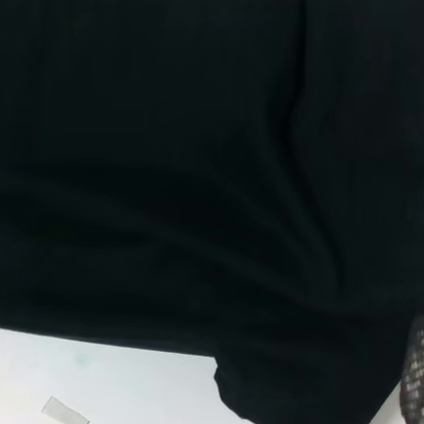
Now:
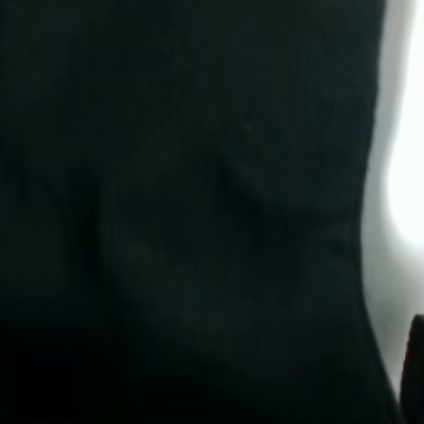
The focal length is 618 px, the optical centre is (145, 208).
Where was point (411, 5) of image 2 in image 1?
out of view
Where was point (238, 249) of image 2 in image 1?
[397, 190]
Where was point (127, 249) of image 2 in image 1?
[361, 183]
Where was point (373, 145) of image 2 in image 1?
out of view
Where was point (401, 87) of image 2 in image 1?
out of view
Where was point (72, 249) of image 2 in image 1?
[342, 182]
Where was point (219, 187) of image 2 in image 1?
[392, 169]
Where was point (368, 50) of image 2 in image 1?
out of view
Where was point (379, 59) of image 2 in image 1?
out of view
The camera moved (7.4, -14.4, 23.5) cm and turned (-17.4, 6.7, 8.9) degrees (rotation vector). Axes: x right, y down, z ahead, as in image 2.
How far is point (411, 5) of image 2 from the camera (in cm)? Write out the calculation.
Same point in image 1: out of view, so can't triangulate
Depth ≈ 10.2 cm
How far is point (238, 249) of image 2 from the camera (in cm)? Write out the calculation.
Same point in image 1: (397, 190)
Lens distortion: small
Without the rotation = (397, 190) rotated by (17.4, -6.7, -8.9) degrees = (309, -36)
Parallax in y = -36 - 249 = -285 px
Pixels from centre = -36 - 208 = -244 px
Depth = (focal length · move down - pixels from centre · move ahead) / parallax = (618 · (-14.4) - (-244) · 23.5) / (-285) = (-8899.2 - (-5734)) / (-285) = -3165.2 / (-285) = 11.1 cm
